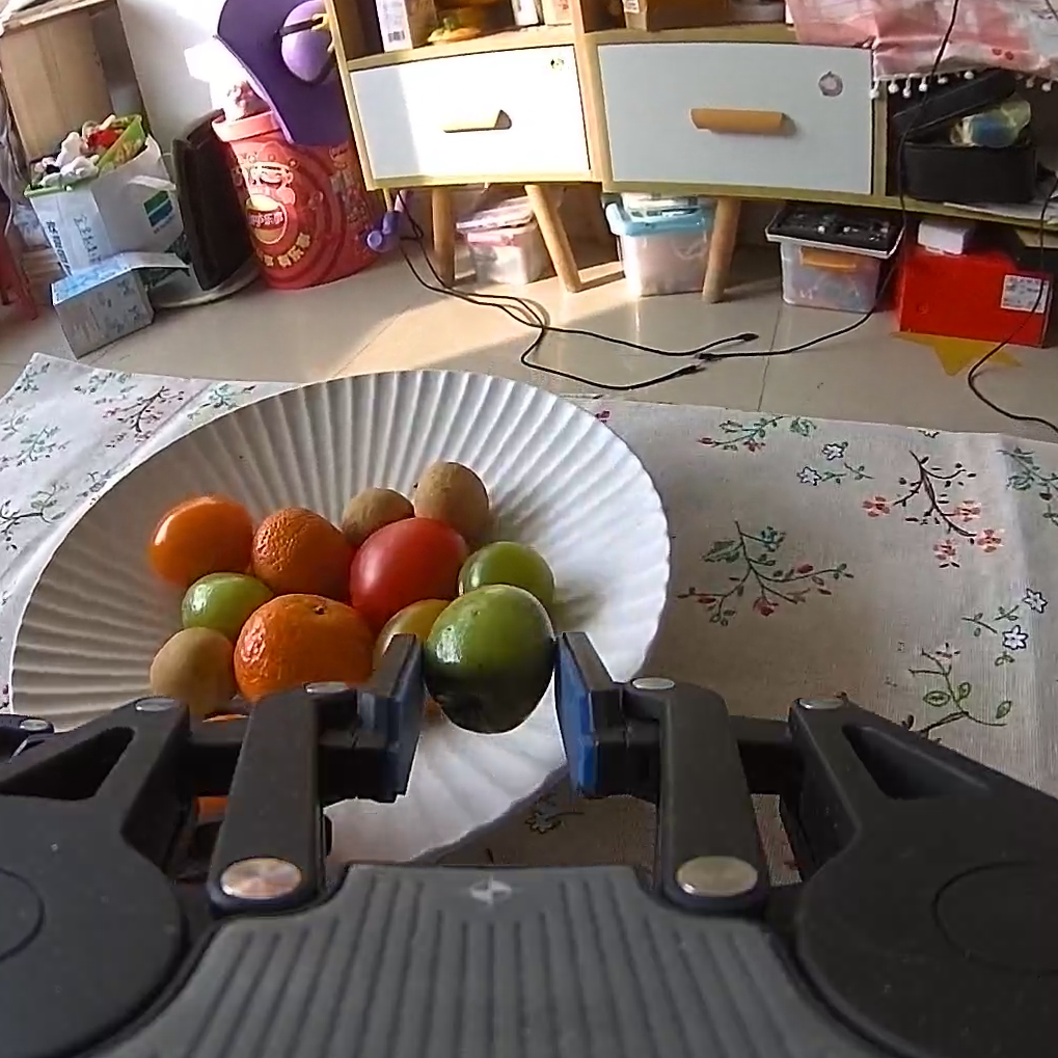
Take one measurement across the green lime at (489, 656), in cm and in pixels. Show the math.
True size ≈ 2.8 cm
Edges: (487, 588), (492, 733)
Size in pixels = √((492 - 487)² + (733 - 588)²) = 145 px
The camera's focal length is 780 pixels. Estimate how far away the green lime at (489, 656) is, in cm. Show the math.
Depth = focal length × true size / size in pixels = 780 × 2.8 / 145 = 15.1 cm
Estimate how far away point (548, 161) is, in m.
1.03
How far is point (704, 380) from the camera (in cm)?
93.2
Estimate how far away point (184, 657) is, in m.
0.20
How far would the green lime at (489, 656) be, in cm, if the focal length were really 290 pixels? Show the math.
Depth = focal length × true size / size in pixels = 290 × 2.8 / 145 = 5.6 cm
